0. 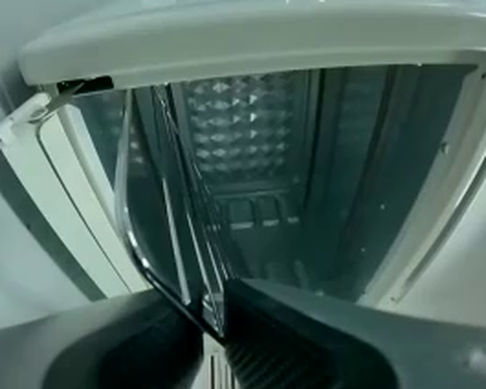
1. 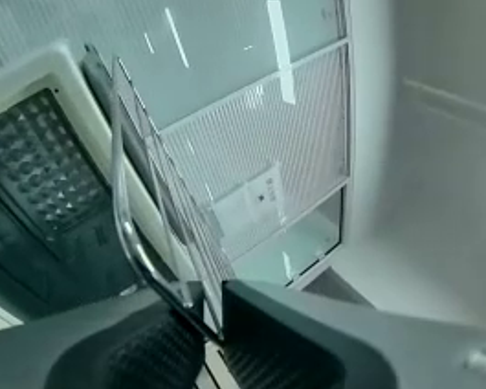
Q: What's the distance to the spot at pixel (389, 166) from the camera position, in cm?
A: 243.2 cm.
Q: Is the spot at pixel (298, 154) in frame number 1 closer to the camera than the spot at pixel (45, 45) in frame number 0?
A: No.
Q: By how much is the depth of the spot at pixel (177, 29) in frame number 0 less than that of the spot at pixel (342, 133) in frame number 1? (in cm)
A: 168.6 cm.
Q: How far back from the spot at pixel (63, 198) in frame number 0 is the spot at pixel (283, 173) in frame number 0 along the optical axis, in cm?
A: 35.3 cm.
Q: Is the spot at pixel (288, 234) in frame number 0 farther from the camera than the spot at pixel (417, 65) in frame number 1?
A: No.
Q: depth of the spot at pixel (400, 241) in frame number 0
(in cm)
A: 22.3 cm.
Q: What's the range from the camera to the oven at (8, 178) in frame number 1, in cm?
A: 37.7 cm.
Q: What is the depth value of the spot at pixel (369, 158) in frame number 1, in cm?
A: 213.9 cm.
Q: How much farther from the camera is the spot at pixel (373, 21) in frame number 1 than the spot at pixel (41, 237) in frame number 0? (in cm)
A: 130.0 cm.
